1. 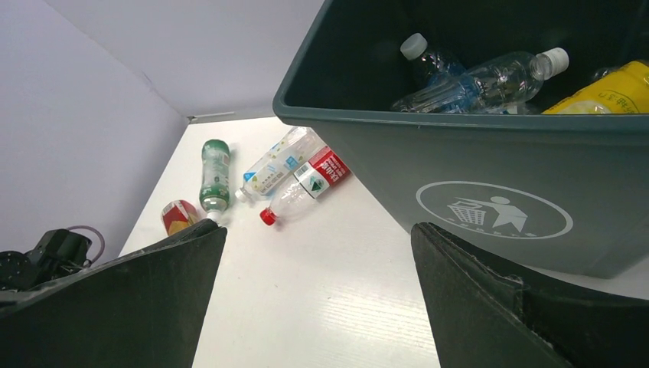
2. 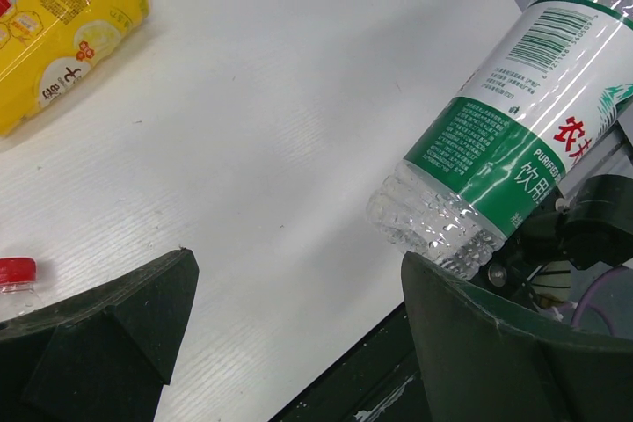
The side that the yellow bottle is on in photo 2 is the left.
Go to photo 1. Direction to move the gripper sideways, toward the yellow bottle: right.
